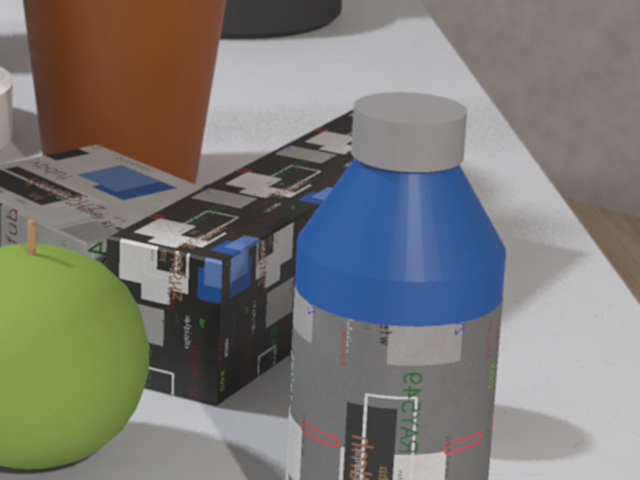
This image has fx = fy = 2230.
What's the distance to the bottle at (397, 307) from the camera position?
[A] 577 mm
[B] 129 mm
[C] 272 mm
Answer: A
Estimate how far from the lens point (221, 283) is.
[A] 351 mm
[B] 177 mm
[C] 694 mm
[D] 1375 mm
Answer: C
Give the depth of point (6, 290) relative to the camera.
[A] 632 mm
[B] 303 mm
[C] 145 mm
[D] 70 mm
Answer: A
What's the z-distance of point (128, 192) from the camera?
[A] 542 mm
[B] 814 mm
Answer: B
